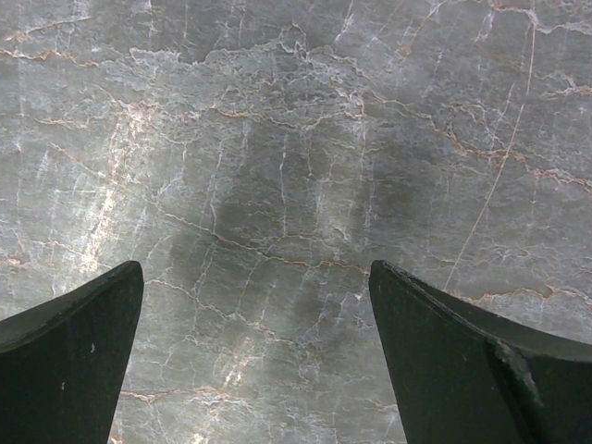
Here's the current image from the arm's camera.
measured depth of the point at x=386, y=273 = 134 millimetres
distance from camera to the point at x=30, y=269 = 167 millimetres
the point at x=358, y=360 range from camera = 184 millimetres
